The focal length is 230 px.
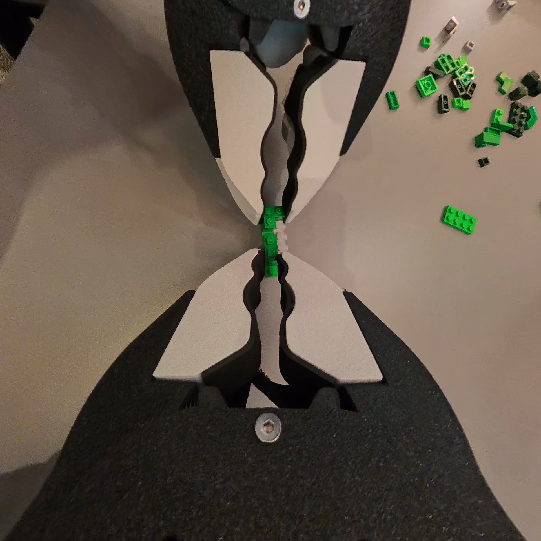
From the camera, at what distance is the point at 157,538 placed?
1.43 inches

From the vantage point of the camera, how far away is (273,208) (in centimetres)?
15.7

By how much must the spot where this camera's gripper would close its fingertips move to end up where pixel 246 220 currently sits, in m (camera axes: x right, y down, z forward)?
(-0.019, -0.031, 0.040)

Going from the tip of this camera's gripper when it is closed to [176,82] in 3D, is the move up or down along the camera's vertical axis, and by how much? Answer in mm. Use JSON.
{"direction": "up", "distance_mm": 139}

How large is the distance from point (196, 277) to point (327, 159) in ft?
0.40

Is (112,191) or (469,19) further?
(469,19)

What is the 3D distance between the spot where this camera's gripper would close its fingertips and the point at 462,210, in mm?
202

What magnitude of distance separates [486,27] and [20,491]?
553mm

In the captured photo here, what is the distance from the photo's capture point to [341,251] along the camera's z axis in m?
0.20

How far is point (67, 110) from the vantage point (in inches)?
6.52

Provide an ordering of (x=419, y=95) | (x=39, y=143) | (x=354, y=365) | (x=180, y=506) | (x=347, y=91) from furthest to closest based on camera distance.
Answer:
1. (x=419, y=95)
2. (x=39, y=143)
3. (x=347, y=91)
4. (x=354, y=365)
5. (x=180, y=506)

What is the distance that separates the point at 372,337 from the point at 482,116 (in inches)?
11.34

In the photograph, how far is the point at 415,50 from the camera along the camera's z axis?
215 mm

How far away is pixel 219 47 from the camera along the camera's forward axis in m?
0.09

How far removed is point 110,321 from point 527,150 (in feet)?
1.36

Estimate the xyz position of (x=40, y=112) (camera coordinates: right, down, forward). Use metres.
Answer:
(-0.165, -0.113, 0.163)

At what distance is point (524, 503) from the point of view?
0.21 m

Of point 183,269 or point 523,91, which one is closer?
point 183,269

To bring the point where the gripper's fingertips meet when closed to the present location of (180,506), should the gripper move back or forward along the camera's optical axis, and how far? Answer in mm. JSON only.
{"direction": "back", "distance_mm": 104}

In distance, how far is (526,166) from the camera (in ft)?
0.75

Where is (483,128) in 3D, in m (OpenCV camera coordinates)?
(0.209, -0.139, 0.223)

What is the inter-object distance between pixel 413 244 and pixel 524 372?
0.17 m

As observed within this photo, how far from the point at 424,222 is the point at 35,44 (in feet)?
1.10

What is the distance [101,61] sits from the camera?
0.17m

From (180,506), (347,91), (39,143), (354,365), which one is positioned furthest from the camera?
(39,143)

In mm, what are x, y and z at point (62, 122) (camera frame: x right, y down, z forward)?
(-151, -108, 165)
